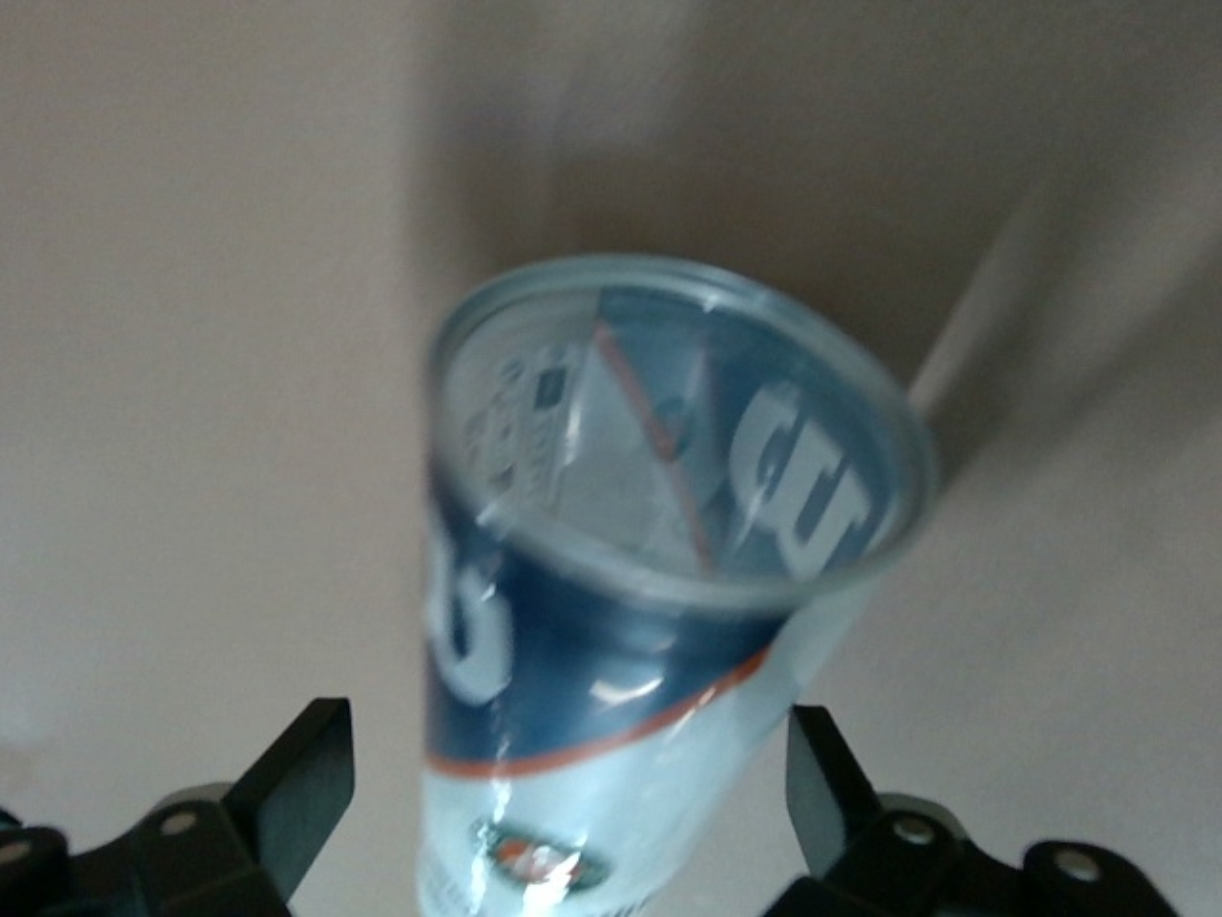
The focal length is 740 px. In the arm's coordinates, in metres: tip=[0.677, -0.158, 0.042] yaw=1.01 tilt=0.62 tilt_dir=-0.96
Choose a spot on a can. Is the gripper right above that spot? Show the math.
Can: pixel (680, 476)
Going straight down, the gripper lands at: (570, 746)
Error right in the image ≈ 0.016 m
Error up in the image ≈ 0.054 m
Image right, in the arm's axes = (cos(yaw), sin(yaw)) = (cos(1.01), sin(1.01)) = (0.532, 0.847)
Image up, in the arm's axes = (-sin(yaw), cos(yaw)) = (-0.847, 0.532)
Move = error right · image right + error up · image up = 0.016 · (0.532, 0.847) + 0.054 · (-0.847, 0.532) = (-0.037, 0.042) m
Goal = tip + move = (0.677, -0.158) + (-0.037, 0.042) = (0.640, -0.116) m
Distance to move = √((-0.037)² + 0.042²) = 0.056 m
Lined up (within 0.02 m)? 0.056 ≥ 0.02, so no
